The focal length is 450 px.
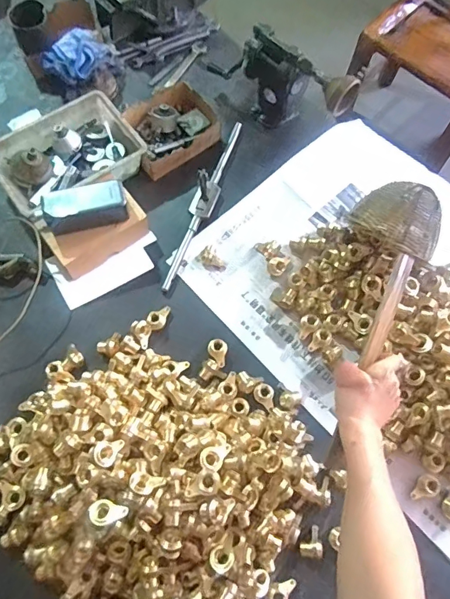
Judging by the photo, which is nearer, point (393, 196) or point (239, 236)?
point (393, 196)

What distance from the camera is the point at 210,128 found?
2.817 ft

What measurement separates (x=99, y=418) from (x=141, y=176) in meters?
0.476

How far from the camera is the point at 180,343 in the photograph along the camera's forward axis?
29.52 inches

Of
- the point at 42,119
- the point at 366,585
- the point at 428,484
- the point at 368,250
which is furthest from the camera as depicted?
the point at 42,119

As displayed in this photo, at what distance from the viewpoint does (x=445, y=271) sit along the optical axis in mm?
764

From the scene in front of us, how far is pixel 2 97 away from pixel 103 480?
2.691 ft

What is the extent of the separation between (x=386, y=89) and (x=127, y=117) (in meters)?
1.009

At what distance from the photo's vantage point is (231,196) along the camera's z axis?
2.765 feet

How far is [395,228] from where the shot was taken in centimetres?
64.7

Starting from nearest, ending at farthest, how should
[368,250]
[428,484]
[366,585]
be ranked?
[366,585]
[428,484]
[368,250]

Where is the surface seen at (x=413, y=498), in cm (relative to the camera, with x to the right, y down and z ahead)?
(27.9, 29.5, 66.2)

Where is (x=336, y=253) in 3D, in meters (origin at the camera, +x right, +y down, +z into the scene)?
(0.194, -0.080, 0.774)

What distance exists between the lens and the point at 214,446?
23.32 inches

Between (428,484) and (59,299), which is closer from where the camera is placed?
(428,484)

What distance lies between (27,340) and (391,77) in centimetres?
137.7

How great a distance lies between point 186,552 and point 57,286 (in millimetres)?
465

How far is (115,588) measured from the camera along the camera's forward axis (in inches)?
23.18

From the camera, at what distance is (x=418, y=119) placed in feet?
4.826

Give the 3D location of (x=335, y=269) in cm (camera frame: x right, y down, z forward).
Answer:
(18.7, -5.1, 75.9)

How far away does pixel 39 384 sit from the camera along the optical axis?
71.3 cm

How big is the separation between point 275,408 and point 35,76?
2.782 ft

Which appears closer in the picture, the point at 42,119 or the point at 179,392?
the point at 179,392
